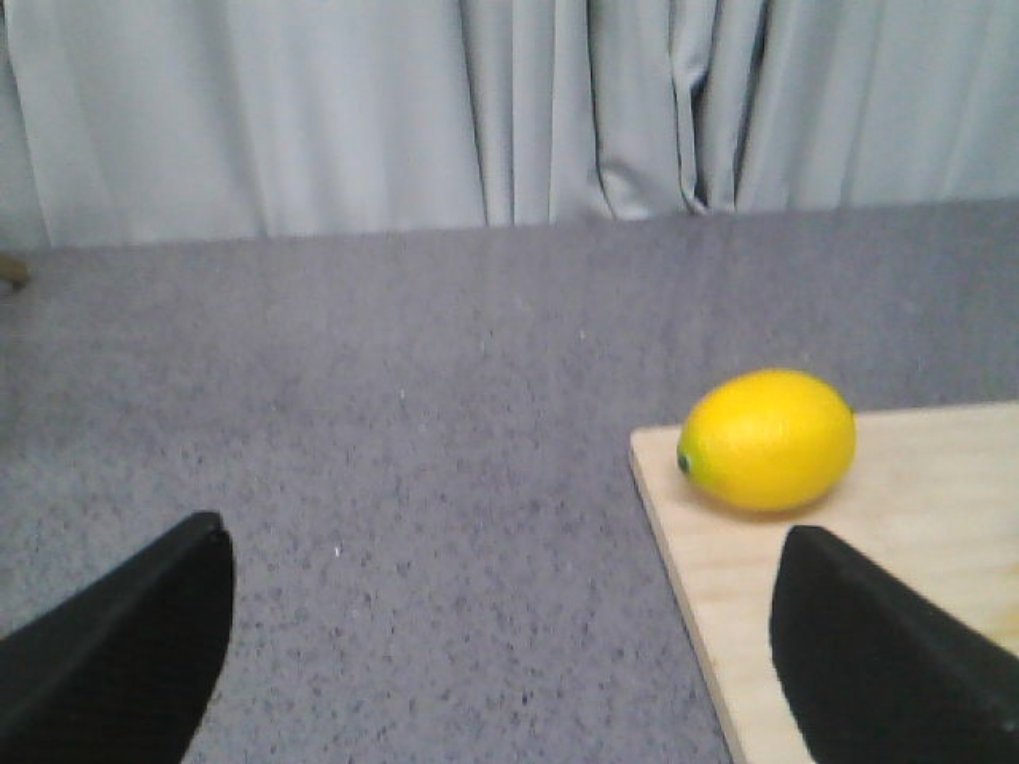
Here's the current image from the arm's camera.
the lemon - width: 3.1 inches.
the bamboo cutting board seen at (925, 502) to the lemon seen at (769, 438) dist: 4.1 inches.
